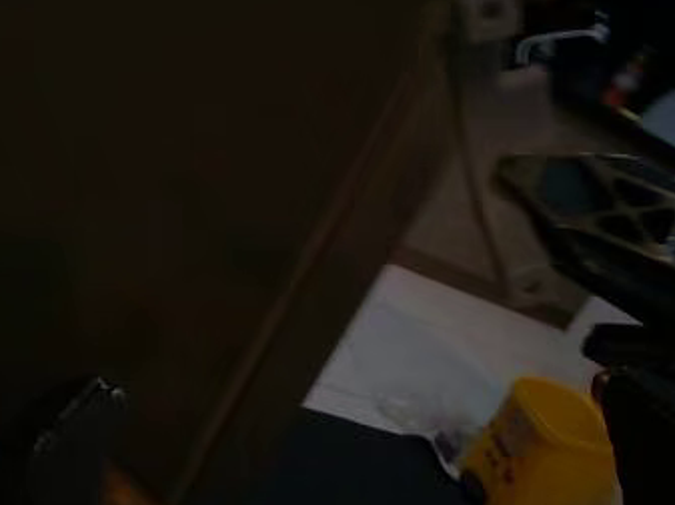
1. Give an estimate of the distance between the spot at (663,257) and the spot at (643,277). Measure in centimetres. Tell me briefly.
Around 0.6 cm.
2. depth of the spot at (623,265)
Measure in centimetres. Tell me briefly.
The depth is 16.0 cm.
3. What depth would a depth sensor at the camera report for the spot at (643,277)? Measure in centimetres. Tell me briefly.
Its depth is about 16.0 cm.
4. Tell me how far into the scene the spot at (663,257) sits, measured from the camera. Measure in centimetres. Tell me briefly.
Its depth is about 15.5 cm.
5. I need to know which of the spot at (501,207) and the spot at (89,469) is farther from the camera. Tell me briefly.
The spot at (501,207) is further.
